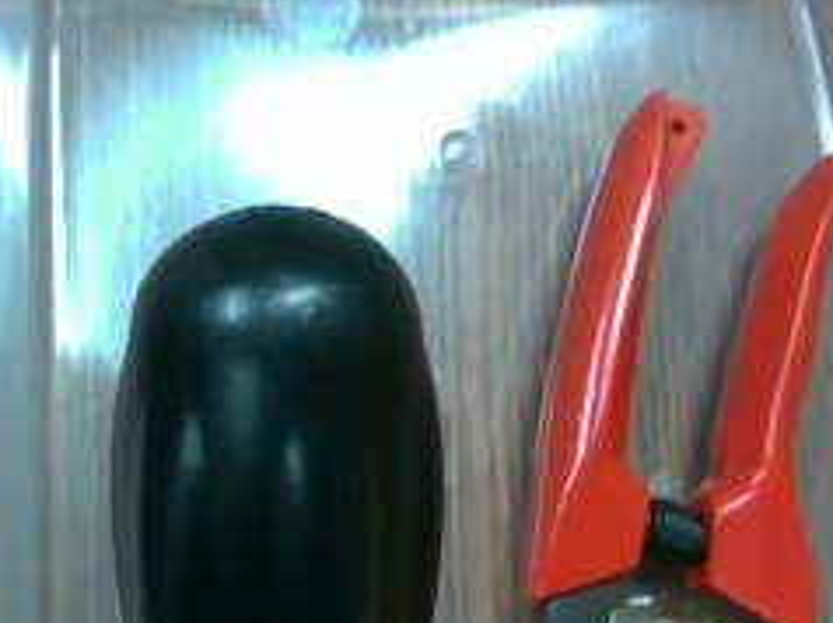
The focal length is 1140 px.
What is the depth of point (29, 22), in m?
0.217
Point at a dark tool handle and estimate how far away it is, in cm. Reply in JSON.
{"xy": [274, 390], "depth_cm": 6.6}
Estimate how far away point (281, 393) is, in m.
0.066
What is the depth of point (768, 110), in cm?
22.8
